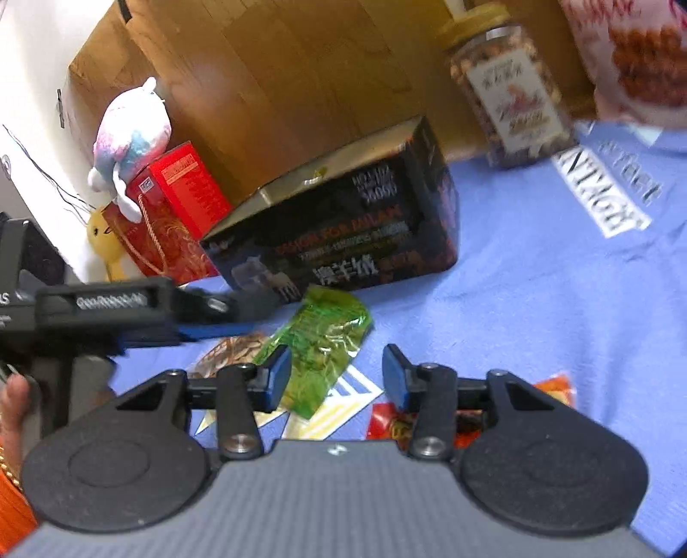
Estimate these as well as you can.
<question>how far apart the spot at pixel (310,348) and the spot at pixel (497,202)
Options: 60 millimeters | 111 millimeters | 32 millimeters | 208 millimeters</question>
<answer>208 millimeters</answer>
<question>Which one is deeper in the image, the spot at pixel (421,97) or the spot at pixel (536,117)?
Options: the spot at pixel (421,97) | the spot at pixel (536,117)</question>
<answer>the spot at pixel (421,97)</answer>
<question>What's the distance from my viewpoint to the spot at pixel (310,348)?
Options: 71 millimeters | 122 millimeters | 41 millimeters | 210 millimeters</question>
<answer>210 millimeters</answer>
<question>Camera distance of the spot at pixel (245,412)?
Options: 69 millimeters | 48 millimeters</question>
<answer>69 millimeters</answer>
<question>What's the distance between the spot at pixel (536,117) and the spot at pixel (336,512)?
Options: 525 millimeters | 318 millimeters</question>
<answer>318 millimeters</answer>
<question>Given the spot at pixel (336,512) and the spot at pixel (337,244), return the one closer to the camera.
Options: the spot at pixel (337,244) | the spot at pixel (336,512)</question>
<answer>the spot at pixel (336,512)</answer>
